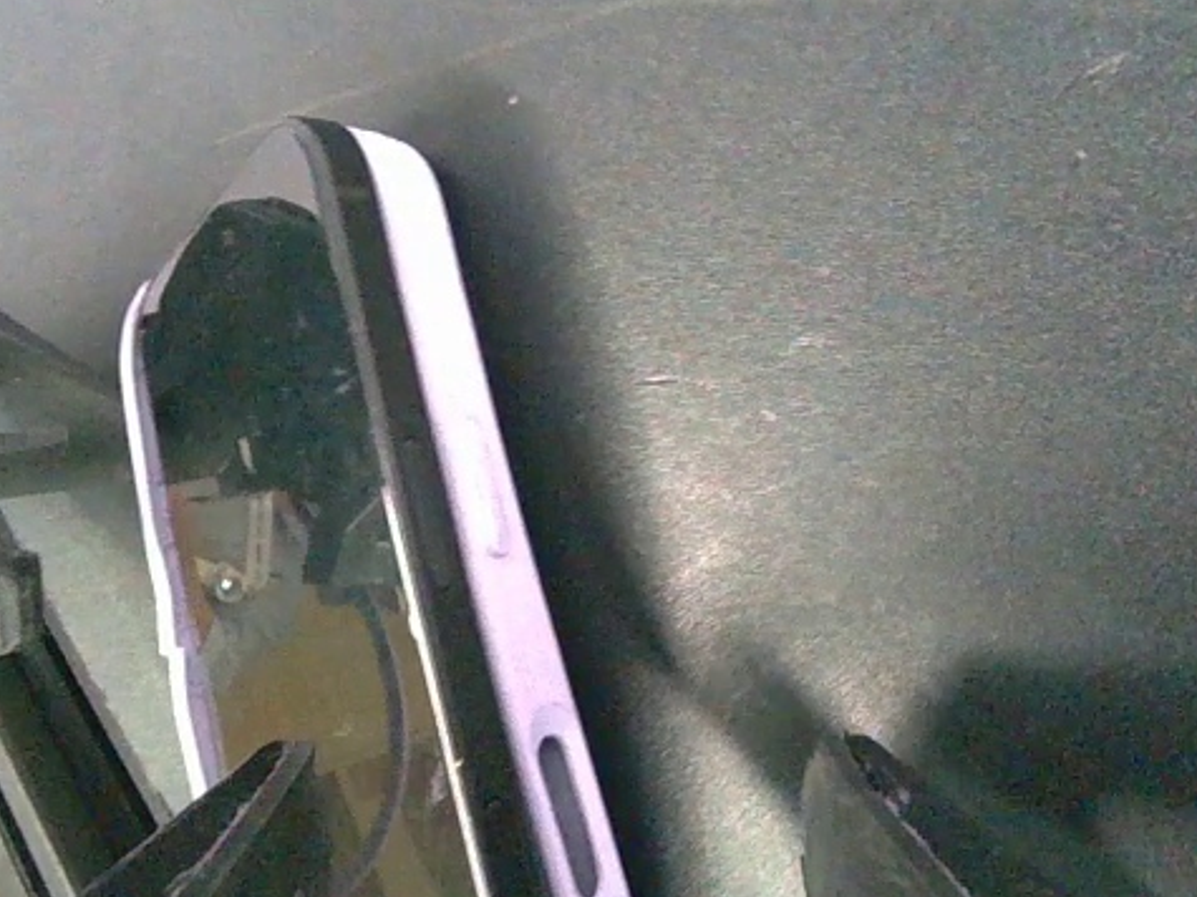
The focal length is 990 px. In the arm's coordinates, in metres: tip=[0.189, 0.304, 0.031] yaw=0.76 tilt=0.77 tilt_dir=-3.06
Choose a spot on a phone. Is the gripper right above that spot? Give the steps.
Phone: pixel (333, 525)
Spot straight below the gripper: (701, 729)
Error right in the picture ≈ -0.047 m
Error up in the picture ≈ 0.023 m
Picture right, in the arm's axes = (cos(yaw), sin(yaw)) = (cos(0.76), sin(0.76)) = (0.725, 0.689)
Picture up, in the arm's axes = (-sin(yaw), cos(yaw)) = (-0.689, 0.725)
Move = error right * picture right + error up * picture up = -0.047 * (0.725, 0.689) + 0.023 * (-0.689, 0.725) = (-0.050, -0.016) m
Goal = tip + move = (0.189, 0.304) + (-0.050, -0.016) = (0.139, 0.288) m
Length of the move = sqrt((-0.050)^2 + (-0.016)^2) = 0.052 m
Lined up (within 0.02 m)? 0.052 >= 0.02, so no
